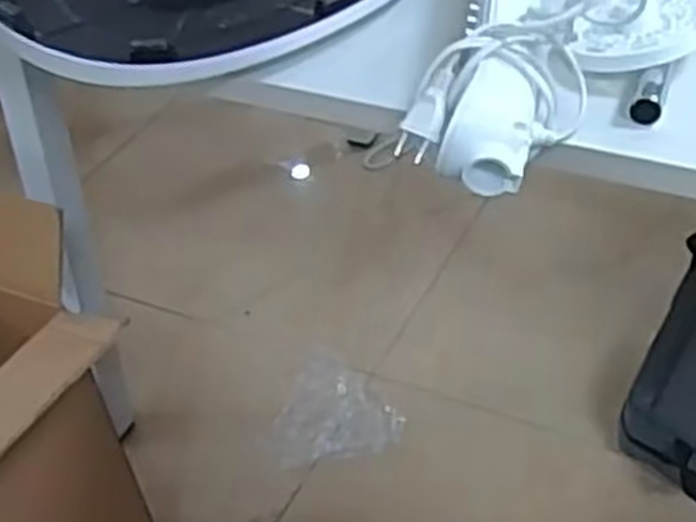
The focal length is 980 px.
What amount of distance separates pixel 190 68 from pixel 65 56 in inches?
4.21

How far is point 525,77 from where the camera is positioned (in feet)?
2.193

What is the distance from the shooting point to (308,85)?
2.819 ft

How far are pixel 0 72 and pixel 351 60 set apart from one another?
0.553m

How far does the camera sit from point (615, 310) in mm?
1649

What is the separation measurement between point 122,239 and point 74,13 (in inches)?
42.14

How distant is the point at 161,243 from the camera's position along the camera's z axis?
1953mm

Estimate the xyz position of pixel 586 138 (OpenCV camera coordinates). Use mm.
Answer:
(173, -89, 703)

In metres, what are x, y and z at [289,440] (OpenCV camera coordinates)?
(-0.091, 0.286, 1.570)

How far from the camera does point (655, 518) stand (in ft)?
4.375

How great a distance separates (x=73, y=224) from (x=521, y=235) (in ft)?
2.774

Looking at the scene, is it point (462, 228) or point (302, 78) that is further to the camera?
point (462, 228)

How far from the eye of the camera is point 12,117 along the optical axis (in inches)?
49.62

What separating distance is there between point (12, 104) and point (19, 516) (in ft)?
1.674

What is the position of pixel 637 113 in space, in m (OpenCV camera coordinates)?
(0.211, -0.108, 0.708)

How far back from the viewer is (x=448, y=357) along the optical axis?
1.659m

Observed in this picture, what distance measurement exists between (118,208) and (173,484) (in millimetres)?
668

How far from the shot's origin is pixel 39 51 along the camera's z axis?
33.75 inches

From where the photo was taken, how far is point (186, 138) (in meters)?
2.129
